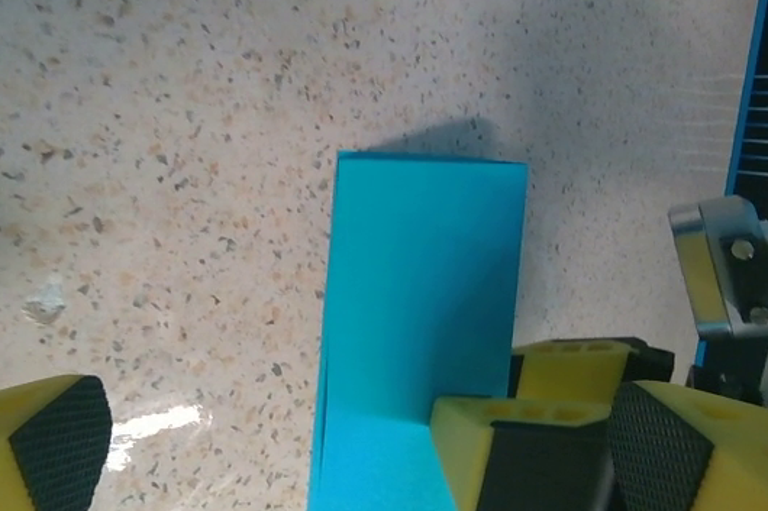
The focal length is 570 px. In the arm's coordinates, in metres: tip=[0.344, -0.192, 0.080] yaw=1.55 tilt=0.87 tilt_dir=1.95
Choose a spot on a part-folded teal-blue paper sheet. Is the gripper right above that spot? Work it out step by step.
Part-folded teal-blue paper sheet: at (426, 227)
Spot straight below the gripper: (154, 302)
Gap right in the picture ≈ 0.092 m
Gap up in the picture ≈ 0.007 m
Picture right, in the arm's axes = (cos(yaw), sin(yaw)) = (cos(1.55), sin(1.55)) = (0.021, 1.000)
Picture up, in the arm's axes = (-sin(yaw), cos(yaw)) = (-1.000, 0.021)
Move = gap right · picture right + gap up · picture up = 0.092 · (0.021, 1.000) + 0.007 · (-1.000, 0.021) = (-0.005, 0.092) m
Goal = tip + move = (0.344, -0.192) + (-0.005, 0.092) = (0.339, -0.100) m
Length of the move = √((-0.005)² + 0.092²) = 0.092 m
Lined up (within 0.02 m)? 0.092 ≥ 0.02, so no
